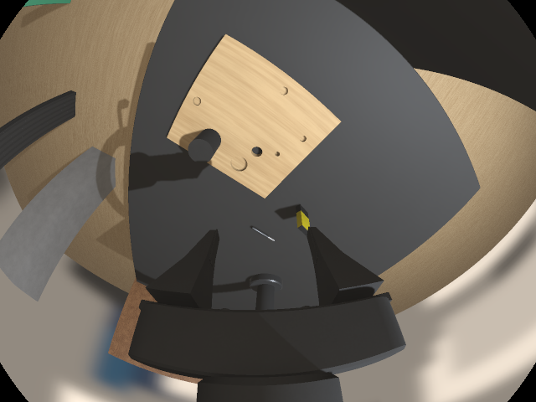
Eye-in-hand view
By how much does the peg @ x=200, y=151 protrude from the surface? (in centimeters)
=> approximately 4 cm
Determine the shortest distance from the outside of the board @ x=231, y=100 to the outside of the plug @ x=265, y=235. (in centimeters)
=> approximately 7 cm
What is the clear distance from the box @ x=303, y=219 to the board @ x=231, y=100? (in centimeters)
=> approximately 5 cm
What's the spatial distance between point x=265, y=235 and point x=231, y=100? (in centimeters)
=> approximately 25 cm
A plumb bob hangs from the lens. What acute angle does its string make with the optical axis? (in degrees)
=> approximately 39°
